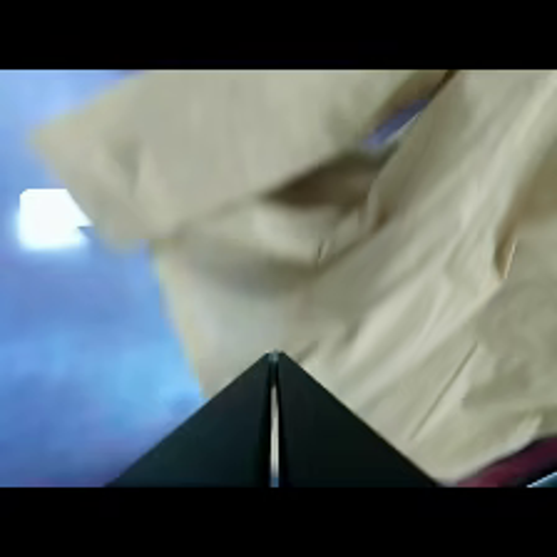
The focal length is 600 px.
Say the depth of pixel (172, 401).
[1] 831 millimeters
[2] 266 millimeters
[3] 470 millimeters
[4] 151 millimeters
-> 3
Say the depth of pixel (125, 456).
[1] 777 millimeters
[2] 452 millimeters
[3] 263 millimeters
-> 2
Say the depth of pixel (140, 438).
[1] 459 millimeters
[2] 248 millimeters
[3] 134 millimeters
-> 1
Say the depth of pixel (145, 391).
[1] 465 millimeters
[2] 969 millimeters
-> 1
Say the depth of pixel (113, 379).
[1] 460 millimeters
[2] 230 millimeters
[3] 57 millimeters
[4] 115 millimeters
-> 1
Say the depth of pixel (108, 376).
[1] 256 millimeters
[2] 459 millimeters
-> 2
